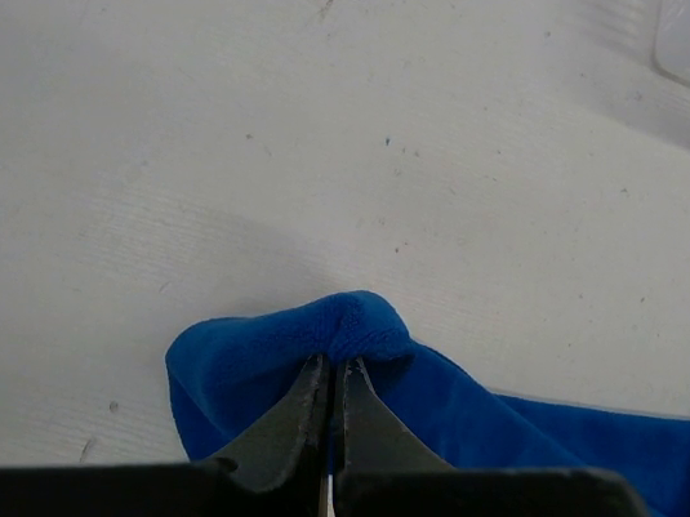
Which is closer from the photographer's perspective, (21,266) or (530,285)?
(21,266)

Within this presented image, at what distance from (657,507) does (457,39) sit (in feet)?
0.990

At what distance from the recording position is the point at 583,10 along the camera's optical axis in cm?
32.9

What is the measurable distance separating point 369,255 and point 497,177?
0.306ft

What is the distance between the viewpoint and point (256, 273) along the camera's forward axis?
0.872 feet

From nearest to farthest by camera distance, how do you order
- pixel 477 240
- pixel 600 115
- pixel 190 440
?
pixel 190 440 < pixel 477 240 < pixel 600 115

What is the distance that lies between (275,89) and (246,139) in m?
0.034

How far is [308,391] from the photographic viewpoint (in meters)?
0.108

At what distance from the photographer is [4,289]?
0.244 metres

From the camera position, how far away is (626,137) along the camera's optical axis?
1.051 ft

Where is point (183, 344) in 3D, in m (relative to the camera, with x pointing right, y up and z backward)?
(-0.076, -0.041, -0.239)

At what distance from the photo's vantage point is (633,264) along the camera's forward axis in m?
0.307

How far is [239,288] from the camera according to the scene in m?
0.263

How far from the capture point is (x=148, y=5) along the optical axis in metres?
0.278

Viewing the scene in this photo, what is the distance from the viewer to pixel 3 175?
0.827 ft

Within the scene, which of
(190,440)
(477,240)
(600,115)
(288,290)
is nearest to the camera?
(190,440)

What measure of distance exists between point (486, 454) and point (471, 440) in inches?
0.44

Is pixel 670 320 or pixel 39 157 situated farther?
pixel 670 320

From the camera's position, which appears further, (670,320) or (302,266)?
(670,320)

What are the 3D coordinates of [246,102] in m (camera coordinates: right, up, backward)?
(-0.053, 0.085, -0.279)

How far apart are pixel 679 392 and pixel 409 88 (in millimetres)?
251

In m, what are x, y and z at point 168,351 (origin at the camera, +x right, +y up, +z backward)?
(-0.088, -0.046, -0.251)

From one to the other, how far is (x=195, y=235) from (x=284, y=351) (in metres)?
0.124
